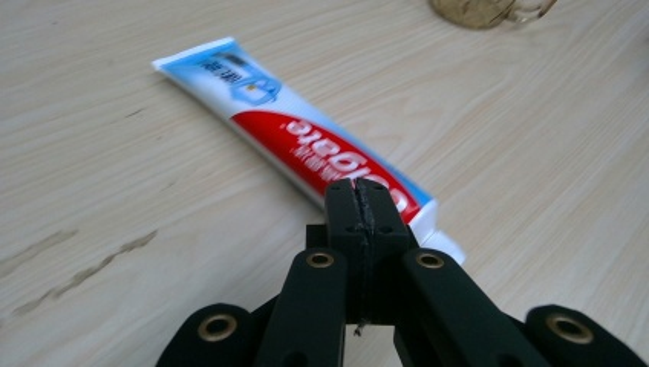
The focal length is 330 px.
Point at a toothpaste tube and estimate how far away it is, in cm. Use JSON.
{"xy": [311, 149], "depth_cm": 16.3}
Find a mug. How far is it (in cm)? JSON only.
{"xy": [478, 14], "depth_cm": 28.0}
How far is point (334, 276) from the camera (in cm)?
6.7
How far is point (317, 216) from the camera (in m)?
0.177
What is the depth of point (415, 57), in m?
0.258
